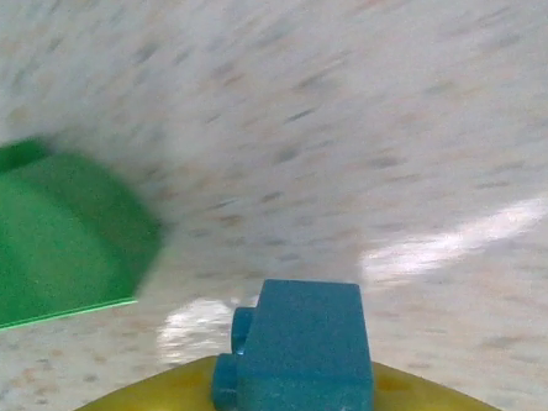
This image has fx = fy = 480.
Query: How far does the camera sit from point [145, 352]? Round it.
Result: 0.13 m
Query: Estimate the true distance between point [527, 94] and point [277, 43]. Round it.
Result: 0.06 m
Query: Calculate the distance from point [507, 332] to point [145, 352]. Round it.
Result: 0.10 m
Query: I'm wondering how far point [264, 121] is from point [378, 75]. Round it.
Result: 0.03 m
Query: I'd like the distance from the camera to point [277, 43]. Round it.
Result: 0.11 m
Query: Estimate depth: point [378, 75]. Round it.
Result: 0.11 m
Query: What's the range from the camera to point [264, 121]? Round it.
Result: 0.11 m
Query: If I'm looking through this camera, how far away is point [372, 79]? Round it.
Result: 0.11 m
